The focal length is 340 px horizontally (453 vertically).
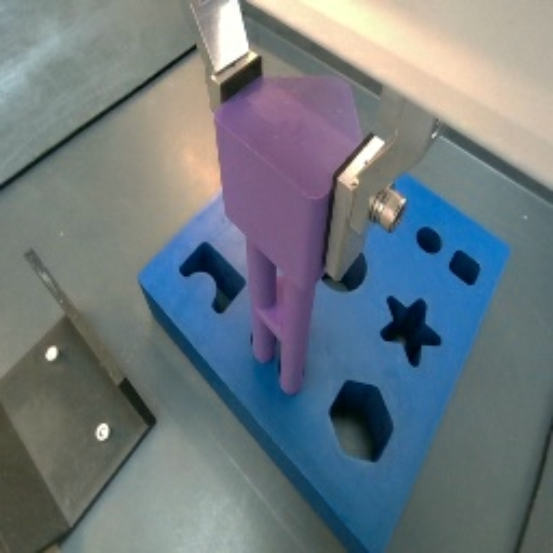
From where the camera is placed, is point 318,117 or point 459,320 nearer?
point 318,117

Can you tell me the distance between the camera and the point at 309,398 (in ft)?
0.762

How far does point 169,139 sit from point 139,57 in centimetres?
11.7

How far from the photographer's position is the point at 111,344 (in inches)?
11.85

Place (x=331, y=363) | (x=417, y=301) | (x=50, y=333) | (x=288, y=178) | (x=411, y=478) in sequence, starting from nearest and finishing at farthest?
1. (x=288, y=178)
2. (x=411, y=478)
3. (x=331, y=363)
4. (x=417, y=301)
5. (x=50, y=333)

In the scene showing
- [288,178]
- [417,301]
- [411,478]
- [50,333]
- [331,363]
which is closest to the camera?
[288,178]

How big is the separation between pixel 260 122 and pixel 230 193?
0.027 m

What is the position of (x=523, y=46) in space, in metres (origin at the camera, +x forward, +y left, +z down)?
(0.060, -0.046, -0.031)

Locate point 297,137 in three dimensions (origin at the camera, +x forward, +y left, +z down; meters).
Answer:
(0.124, -0.010, -0.038)

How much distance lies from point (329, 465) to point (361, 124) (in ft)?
1.093

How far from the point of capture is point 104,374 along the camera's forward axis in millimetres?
283

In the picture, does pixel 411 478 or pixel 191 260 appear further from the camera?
pixel 191 260

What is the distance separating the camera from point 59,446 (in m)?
0.257

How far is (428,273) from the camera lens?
0.911ft

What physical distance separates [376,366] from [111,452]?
20.6cm

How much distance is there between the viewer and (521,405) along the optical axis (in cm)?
28.2

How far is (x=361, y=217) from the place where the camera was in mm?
113

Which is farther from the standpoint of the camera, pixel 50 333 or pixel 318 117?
pixel 50 333

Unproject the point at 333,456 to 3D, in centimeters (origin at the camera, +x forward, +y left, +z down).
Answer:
(21.6, -4.1, 8.7)

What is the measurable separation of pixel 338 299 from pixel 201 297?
4.22 inches

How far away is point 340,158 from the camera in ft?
0.389

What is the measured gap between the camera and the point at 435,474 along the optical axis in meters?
0.259

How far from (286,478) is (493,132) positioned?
23.4 cm
